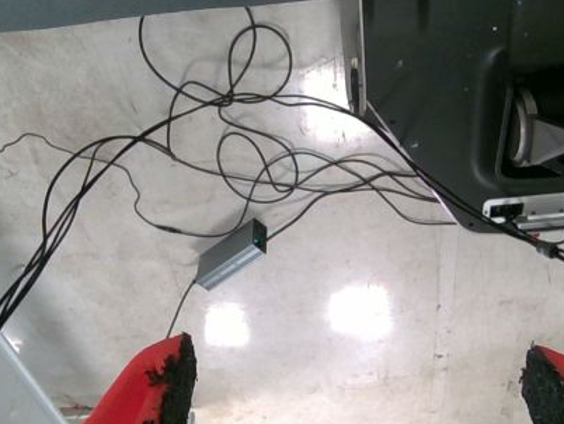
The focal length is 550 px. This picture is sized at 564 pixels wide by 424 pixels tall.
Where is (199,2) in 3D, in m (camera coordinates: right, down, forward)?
(-0.027, -0.070, 0.185)

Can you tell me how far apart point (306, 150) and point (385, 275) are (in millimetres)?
475

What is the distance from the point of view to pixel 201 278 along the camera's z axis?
138.1 cm

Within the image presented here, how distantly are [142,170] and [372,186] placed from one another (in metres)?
0.549

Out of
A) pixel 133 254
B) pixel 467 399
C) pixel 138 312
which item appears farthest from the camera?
pixel 467 399

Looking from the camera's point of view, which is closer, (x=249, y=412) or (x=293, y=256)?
(x=293, y=256)

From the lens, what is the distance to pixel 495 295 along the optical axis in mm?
1571

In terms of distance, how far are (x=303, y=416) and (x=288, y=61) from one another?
1.384 metres

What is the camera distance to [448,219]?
1391mm

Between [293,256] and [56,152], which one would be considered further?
[293,256]

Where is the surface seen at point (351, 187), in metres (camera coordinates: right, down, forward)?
(0.170, -0.059, 1.330)

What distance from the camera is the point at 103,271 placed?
151.8cm

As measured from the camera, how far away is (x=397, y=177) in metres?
1.310

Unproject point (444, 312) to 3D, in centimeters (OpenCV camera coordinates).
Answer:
(49.1, 30.4, 162.0)

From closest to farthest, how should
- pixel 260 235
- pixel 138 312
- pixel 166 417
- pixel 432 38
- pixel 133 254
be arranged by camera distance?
pixel 166 417, pixel 432 38, pixel 260 235, pixel 133 254, pixel 138 312

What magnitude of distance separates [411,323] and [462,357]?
0.874 ft

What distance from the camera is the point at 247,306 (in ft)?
5.301

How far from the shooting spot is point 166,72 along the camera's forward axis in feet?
3.758

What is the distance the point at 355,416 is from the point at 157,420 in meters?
2.082

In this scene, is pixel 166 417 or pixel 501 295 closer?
pixel 166 417

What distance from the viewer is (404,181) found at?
4.328ft

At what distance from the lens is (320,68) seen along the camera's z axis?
1133 millimetres

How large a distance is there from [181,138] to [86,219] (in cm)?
36.0
